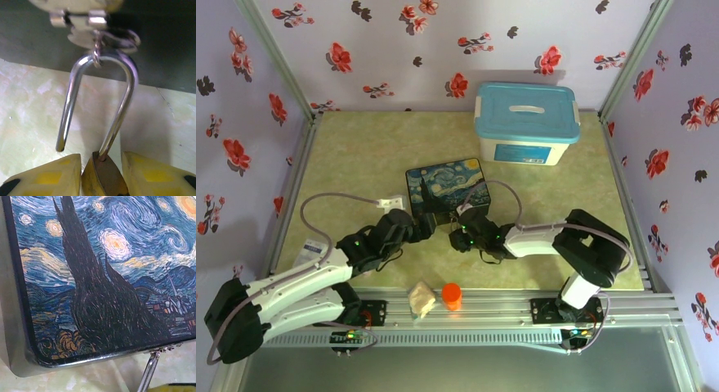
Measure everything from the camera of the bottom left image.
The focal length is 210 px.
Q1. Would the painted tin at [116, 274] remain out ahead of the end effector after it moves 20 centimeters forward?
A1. no

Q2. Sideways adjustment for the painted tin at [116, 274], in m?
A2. 0.031 meters right

